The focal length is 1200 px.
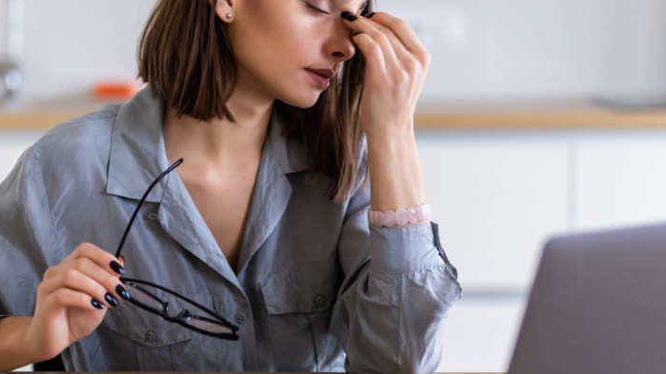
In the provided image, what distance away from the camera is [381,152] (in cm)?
140

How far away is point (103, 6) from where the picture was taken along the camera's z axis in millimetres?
3379

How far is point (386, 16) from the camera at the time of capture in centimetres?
149

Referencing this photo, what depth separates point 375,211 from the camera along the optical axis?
1377 mm

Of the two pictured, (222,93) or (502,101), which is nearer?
(222,93)

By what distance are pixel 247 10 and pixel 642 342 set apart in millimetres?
745

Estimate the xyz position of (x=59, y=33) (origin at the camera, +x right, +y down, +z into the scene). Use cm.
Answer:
(-77, -44, 339)

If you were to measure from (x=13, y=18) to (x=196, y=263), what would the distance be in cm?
201

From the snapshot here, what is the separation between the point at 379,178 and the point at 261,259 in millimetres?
227

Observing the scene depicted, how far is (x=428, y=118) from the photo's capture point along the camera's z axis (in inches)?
110

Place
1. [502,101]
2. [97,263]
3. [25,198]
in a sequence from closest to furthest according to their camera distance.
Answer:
[97,263] < [25,198] < [502,101]

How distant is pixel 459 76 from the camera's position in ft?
11.3

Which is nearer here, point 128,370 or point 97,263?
point 97,263

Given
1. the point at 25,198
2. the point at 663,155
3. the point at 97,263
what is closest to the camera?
the point at 97,263

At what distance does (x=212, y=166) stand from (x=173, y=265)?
157 mm

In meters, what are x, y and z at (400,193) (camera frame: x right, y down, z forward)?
(0.08, 0.01, 1.37)

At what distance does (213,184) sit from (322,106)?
0.58 ft

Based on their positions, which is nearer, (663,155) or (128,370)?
(128,370)

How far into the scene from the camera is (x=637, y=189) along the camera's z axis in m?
2.84

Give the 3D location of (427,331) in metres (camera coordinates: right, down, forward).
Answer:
(0.10, 0.16, 1.32)

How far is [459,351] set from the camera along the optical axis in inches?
114

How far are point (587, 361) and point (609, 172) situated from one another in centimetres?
196

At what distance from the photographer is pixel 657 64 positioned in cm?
342
